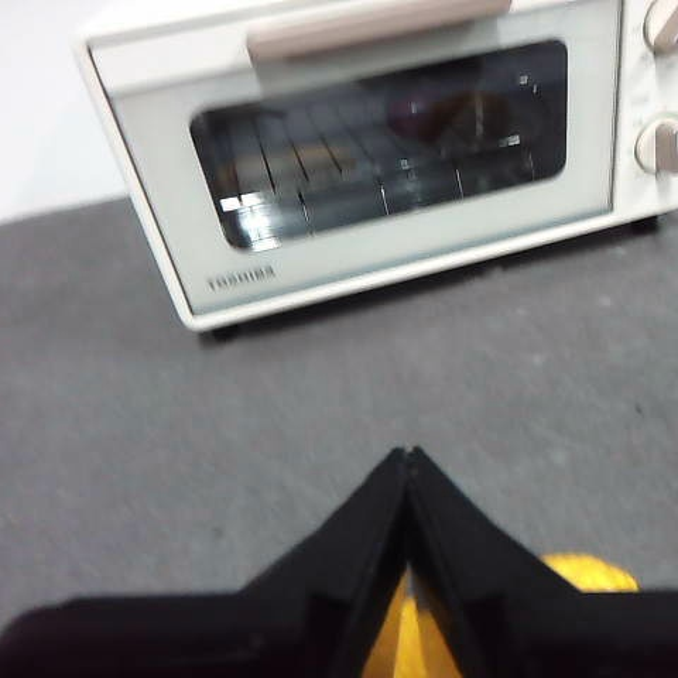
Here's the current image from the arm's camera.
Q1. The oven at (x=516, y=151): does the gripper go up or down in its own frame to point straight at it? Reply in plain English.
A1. In the gripper's frame, pointing straight at the oven at (x=516, y=151) requires the gripper to move up.

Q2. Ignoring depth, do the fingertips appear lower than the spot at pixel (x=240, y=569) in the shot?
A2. No.

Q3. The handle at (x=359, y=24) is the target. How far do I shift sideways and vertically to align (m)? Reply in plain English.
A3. To center the handle at (x=359, y=24) on the tool axis, the gripper moves 0.024 m left and 0.105 m up.

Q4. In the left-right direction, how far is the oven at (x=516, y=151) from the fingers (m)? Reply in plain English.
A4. The left/right gap between the gripper fingers and the oven at (x=516, y=151) measures 0.069 m right.

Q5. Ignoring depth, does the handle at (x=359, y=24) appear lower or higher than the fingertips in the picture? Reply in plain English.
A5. In the picture, the handle at (x=359, y=24) appears higher than the fingertips.

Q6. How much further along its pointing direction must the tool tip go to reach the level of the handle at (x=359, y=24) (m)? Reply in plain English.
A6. Ignoring sideways offset, the handle at (x=359, y=24) is ahead of the fingertips along the gripper's axis by 0.241 m.

